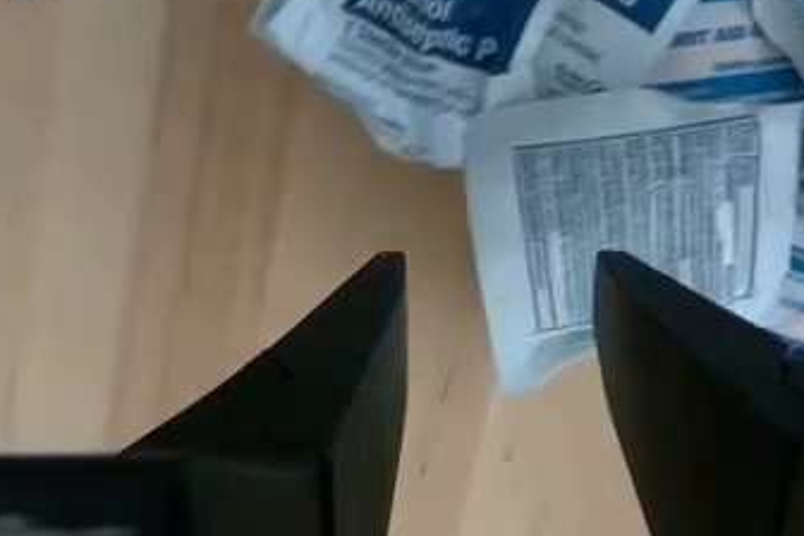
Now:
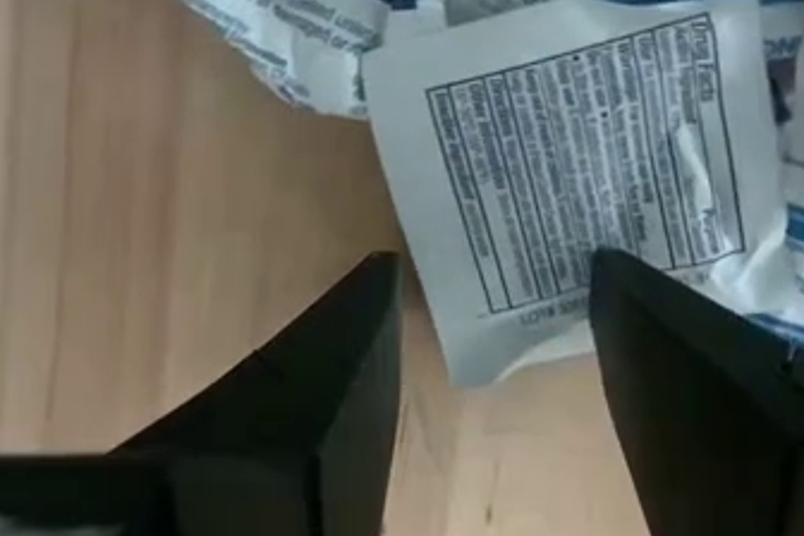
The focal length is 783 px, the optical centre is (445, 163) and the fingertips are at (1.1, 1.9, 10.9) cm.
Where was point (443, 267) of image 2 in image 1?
[505, 294]
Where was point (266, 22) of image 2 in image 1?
[388, 98]
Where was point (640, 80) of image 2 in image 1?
[693, 163]
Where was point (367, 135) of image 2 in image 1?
[460, 180]
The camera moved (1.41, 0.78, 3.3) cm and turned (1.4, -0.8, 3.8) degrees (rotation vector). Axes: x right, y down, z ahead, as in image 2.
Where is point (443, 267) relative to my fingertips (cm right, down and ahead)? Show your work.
Match in image 1: (505, 294)
Lens distortion: small
Corrected for the turn = (505, 294) rotated by (-1.4, 0.8, -3.8) degrees = (526, 309)
Disparity in x = 526 − 443 = 83 px
Pixels from centre = 526 − 445 = 81 px
Depth = (focal length × move right − pixels from centre × move ahead) / disparity = (783 × 1.41 − 81 × 3.3) / 83 = (1104.03 − 267.3) / 83 = 836.73 / 83 = 10.1 cm
Right of the camera = (x − centre x) × depth / focal length = (443 − 445) × 10.1 / 783 = 0.0 cm
Down from the camera = (y − centre y) × depth / focal length = (267 − 163) × 10.1 / 783 = 1.3 cm
Offset = (right, down, depth) − fingertips = (0.0, 1.3, 10.1) − (1.1, 1.9, 10.9) = (-1.1, -0.6, -0.8) cm
If I closed now, would that point be between the fingertips? yes
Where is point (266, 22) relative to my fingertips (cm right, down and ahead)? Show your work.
Match in image 1: (388, 98)
Lens distortion: small
Corrected for the turn = (388, 98) rotated by (-1.4, 0.8, -3.8) degrees = (396, 121)
Disparity in x = 396 − 266 = 130 px
Pixels from centre = 396 − 445 = -49 px
Depth = (focal length × move right − pixels from centre × move ahead) / disparity = (783 × 1.41 − (-49) × 3.3) / 130 = (1104.03 − (-161.7)) / 130 = 1265.73 / 130 = 9.7 cm
Right of the camera = (x − centre x) × depth / focal length = (266 − 445) × 9.7 / 783 = -2.2 cm
Down from the camera = (y − centre y) × depth / focal length = (22 − 163) × 9.7 / 783 = -1.7 cm
Offset = (right, down, depth) − fingertips = (-2.2, -1.7, 9.7) − (1.1, 1.9, 10.9) = (-3.3, -3.6, -1.2) cm
If I closed now, would that point be between the fingertips? no
